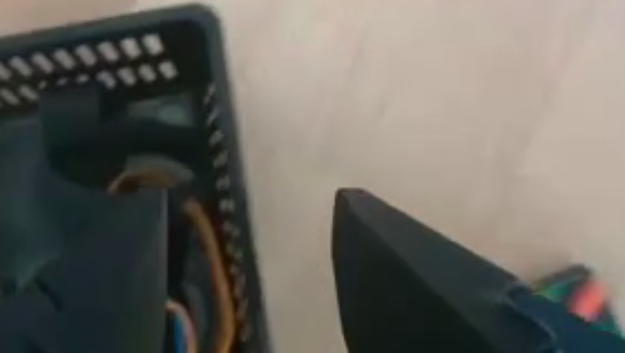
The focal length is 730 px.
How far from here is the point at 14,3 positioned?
9.66 inches

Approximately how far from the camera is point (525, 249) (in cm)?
25.3

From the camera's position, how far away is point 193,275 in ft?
0.805

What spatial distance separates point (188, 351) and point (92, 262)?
163mm

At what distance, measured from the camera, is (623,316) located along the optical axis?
0.254 m

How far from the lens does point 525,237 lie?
253mm

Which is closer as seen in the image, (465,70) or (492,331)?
(492,331)

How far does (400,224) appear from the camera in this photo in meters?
0.097

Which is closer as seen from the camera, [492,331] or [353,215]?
[492,331]

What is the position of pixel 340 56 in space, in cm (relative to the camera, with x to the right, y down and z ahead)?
(0.9, -4.1, 25.0)

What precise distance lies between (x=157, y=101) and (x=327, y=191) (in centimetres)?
6.5

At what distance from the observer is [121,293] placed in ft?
0.233

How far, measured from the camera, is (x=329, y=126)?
250 millimetres

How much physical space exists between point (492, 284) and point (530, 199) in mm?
180

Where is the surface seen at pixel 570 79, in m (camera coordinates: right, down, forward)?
(0.083, -0.033, 0.253)

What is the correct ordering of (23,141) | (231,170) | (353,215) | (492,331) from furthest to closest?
1. (23,141)
2. (231,170)
3. (353,215)
4. (492,331)

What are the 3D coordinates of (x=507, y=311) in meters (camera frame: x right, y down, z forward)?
(0.018, 0.012, 0.074)

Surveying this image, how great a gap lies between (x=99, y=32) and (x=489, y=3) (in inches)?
5.24

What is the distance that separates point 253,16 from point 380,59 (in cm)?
4.6

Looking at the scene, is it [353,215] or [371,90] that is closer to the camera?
[353,215]

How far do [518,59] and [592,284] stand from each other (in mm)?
74

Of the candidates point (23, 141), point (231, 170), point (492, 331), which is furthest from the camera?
point (23, 141)

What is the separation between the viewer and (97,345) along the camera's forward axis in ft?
0.202
